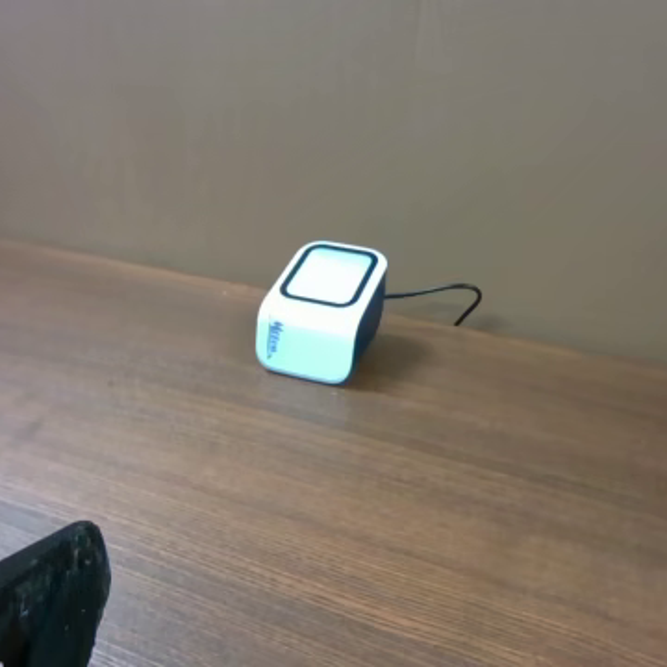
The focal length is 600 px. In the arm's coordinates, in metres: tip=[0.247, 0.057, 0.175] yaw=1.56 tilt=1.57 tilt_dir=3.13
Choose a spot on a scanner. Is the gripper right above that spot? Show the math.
Scanner: pixel (321, 310)
Where the gripper would land: below the image
Error right in the image ≈ -0.056 m
Error up in the image ≈ 0.393 m
Image right, in the arm's axes = (cos(yaw), sin(yaw)) = (cos(1.56), sin(1.56)) = (0.011, 1.000)
Image up, in the arm's axes = (-sin(yaw), cos(yaw)) = (-1.000, 0.011)
Move = error right · image right + error up · image up = -0.056 · (0.011, 1.000) + 0.393 · (-1.000, 0.011) = (-0.394, -0.052) m
Target = tip + move = (0.247, 0.057) + (-0.394, -0.052) = (-0.147, 0.005) m
Length of the move = √((-0.394)² + (-0.052)²) = 0.397 m
Lined up (within 0.02 m)? 0.397 ≥ 0.02, so no
